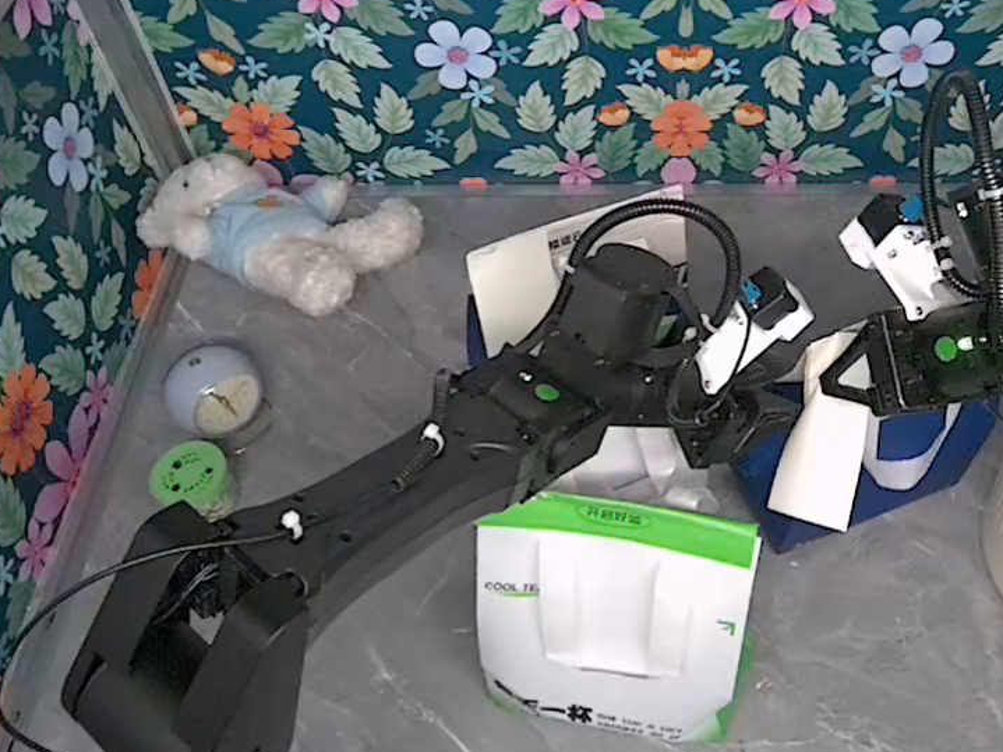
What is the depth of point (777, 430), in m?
0.765
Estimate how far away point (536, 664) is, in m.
0.766
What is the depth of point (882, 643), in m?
0.892
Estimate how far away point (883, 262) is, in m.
0.689
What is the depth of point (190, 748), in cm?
44.6
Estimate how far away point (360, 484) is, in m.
0.524
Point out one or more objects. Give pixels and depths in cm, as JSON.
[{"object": "front green white bag", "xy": [618, 593], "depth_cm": 72.4}, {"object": "white blue plush bear", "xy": [295, 244], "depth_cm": 104.1}]
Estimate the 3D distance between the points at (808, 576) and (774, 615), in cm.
4.8
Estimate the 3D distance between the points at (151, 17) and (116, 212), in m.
0.214
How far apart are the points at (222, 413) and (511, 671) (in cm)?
39.6
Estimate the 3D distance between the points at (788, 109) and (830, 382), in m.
0.523
